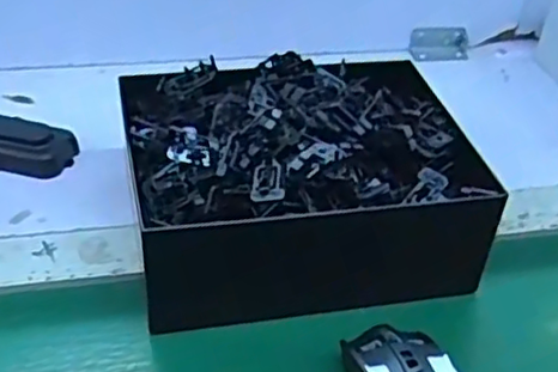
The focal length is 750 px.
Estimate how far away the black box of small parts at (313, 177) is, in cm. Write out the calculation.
Edge pixels: (139, 229), (501, 184)
Real size ≈ 25.9 cm
Size in pixels = √((501 − 139)² + (229 − 184)²) = 365 px
Distance = focal length × real size ÷ size in pixels = 750 × 25.9 ÷ 365 = 53.2 cm
